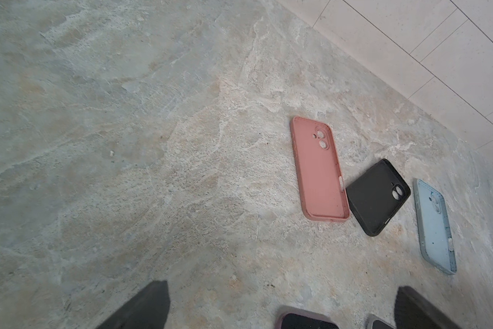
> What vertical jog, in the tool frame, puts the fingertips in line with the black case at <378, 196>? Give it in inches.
The gripper's vertical error to the black case at <378, 196>, expressed in its own frame, is 5.8 inches down.
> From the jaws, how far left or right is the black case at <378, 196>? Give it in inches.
6.3 inches to the right to line up with the black case at <378, 196>.
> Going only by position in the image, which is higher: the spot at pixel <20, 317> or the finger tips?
In the image, the finger tips appear higher than the spot at pixel <20, 317>.
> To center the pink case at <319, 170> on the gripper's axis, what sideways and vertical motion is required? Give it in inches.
The alignment correction needed for the pink case at <319, 170> in the end effector's frame is 2.3 inches to the right and 3.6 inches down.
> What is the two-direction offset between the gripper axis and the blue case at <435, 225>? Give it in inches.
The sideways and vertical offset from the gripper's axis to the blue case at <435, 225> is 11.0 inches to the right and 8.5 inches down.
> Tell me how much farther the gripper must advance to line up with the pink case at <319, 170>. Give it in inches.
Looks like 9.6 inches.
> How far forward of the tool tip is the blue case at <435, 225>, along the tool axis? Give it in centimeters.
The blue case at <435, 225> is 27.3 centimeters ahead.
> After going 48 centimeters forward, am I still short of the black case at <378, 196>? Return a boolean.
False
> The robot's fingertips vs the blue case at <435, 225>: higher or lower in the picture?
In the picture, the robot's fingertips appear lower than the blue case at <435, 225>.
